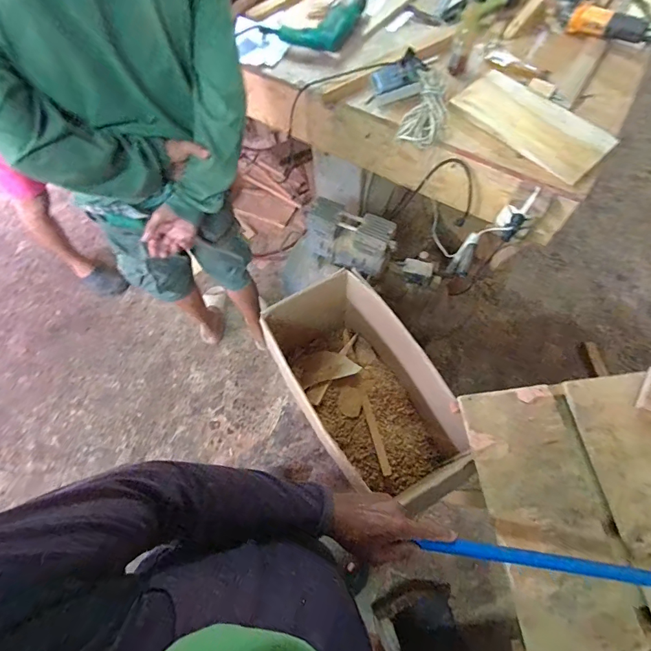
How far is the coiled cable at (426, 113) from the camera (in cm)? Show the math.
Opposite edges: (439, 73), (413, 145)
Real size ~ 20.8 cm
Apparent size = sqrt((439 - 413)**2 + (145 - 73)**2) = 77 px
Focal length ~ 390 px
Distance from the camera = focal length * real size / apparent size = 390 * 20.8 / 77 = 105.4 cm
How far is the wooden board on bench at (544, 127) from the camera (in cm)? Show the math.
Opposite edges: (469, 84), (597, 164)
Real size ~ 40.3 cm
Apparent size = sqrt((597 - 469)**2 + (164 - 84)**2) = 151 px
Distance from the camera = focal length * real size / apparent size = 390 * 40.3 / 151 = 104.1 cm
